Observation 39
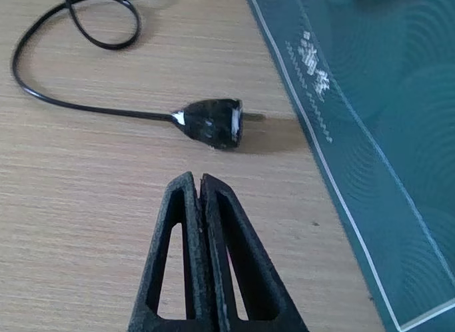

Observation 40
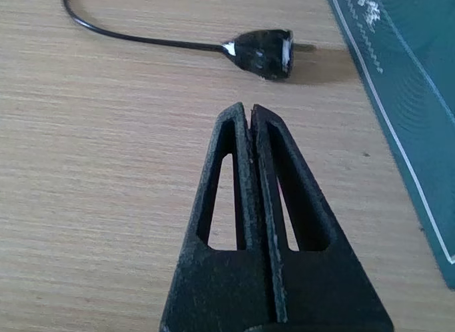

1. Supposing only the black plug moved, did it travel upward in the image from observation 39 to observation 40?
yes
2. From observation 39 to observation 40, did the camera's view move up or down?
down
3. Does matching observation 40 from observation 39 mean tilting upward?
no
